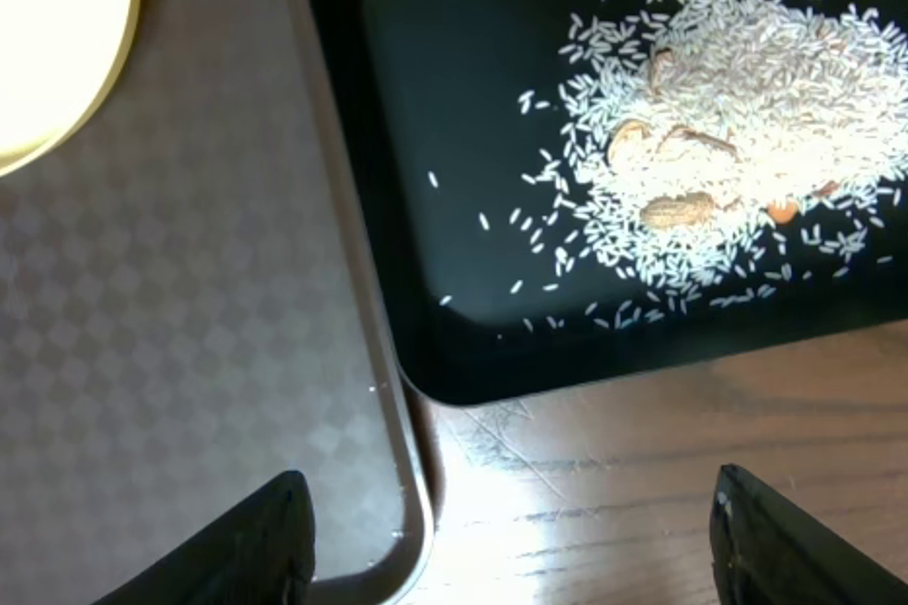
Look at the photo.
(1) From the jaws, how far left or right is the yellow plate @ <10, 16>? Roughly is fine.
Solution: 21cm left
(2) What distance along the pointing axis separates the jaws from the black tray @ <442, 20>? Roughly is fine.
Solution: about 21cm
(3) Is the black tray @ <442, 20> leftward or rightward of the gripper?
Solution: left
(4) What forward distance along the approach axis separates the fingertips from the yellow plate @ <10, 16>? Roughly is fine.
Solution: about 21cm
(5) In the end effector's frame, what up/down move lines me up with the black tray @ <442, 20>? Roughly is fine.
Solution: 7cm up
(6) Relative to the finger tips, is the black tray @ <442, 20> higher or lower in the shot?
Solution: higher
